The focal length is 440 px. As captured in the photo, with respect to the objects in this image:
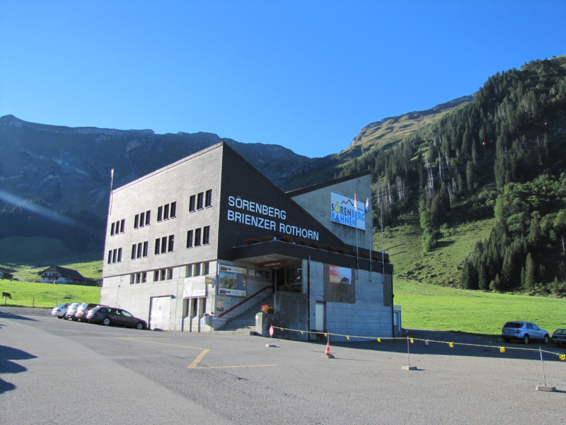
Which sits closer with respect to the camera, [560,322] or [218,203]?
[218,203]

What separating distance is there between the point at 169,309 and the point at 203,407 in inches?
1183

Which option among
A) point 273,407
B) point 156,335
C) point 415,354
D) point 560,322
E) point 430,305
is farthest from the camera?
point 430,305

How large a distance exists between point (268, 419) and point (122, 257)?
40901mm

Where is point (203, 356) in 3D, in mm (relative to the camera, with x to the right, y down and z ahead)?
(-2660, 4828, 14680)

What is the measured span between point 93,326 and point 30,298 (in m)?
40.1

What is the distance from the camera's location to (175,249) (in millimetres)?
37188

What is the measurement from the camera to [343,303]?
35219 mm

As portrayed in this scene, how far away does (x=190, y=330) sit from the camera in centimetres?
3306

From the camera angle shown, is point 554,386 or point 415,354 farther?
point 415,354

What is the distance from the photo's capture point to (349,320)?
35688 mm

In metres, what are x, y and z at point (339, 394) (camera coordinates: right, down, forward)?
(1.18, 3.80, 9.12)

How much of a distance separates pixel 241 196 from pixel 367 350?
1698 cm

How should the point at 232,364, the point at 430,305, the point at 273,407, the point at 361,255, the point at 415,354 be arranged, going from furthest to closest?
the point at 430,305, the point at 361,255, the point at 415,354, the point at 232,364, the point at 273,407

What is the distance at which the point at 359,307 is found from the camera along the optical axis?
3688 centimetres

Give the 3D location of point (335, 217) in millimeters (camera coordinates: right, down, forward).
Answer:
(5567, 501, 46656)

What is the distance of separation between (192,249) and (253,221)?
552 cm

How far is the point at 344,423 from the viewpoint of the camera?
22.7ft

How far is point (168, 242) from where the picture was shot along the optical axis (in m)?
38.3

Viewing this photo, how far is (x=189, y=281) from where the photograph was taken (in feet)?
113

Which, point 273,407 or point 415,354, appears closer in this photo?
point 273,407

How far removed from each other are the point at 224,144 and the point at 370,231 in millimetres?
23201

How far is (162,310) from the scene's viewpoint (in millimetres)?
37094
